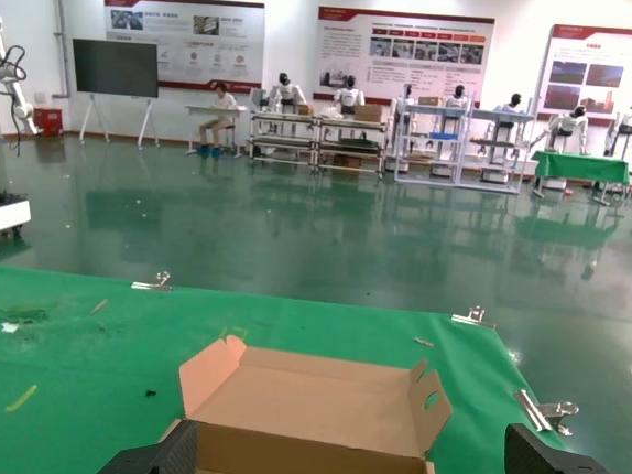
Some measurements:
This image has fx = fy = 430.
1. Point (379, 376) or point (402, 105): which one is farther away from the camera?
Point (402, 105).
2. Which one is more distant from the lens: point (357, 298) or point (538, 381)?
Point (357, 298).
3. Measure how far point (120, 75) and point (538, 381) are from each other. No need to be exact.
5.6 m.
4. Judging by depth only, is point (24, 464) nearer to the viewer than point (120, 75)? Reply YES or NO.
YES.
5. From this vantage point, how far off is point (609, 233)? No need to be exact.
4.0 m.
